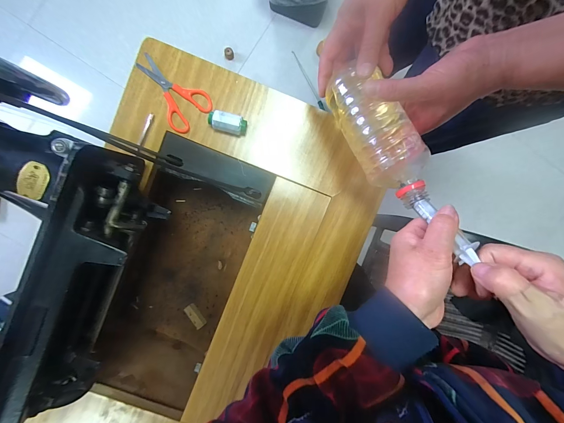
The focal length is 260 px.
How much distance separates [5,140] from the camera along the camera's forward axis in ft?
0.872

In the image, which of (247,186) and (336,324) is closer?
(336,324)

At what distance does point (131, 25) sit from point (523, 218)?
1.895 meters

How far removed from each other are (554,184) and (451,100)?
143.4 cm

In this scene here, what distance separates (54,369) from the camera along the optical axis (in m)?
0.295

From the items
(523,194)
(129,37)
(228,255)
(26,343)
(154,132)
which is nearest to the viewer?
(26,343)

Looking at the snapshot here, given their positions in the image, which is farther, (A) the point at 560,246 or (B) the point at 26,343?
(A) the point at 560,246

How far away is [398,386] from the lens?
0.697ft

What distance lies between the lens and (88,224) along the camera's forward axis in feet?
0.875

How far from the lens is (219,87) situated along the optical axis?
39.5 centimetres

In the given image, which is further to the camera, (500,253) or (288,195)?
(288,195)

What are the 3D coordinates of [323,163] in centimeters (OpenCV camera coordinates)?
(6.6, -7.5, 41.4)

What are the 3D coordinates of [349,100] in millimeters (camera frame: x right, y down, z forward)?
(78, -128, 305)

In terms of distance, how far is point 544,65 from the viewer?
22.4 cm

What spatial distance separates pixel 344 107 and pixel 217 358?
413 millimetres

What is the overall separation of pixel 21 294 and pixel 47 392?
0.141 meters

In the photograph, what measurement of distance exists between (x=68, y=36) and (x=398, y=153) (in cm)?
136.7

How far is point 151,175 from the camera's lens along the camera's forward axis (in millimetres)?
406

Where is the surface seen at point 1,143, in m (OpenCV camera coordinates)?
(-0.278, -0.068, 0.262)

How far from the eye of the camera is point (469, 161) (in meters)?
1.178

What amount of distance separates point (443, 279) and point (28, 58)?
1491 millimetres

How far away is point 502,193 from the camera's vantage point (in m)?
1.205

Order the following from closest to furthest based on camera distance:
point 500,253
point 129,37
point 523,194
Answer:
point 500,253
point 129,37
point 523,194
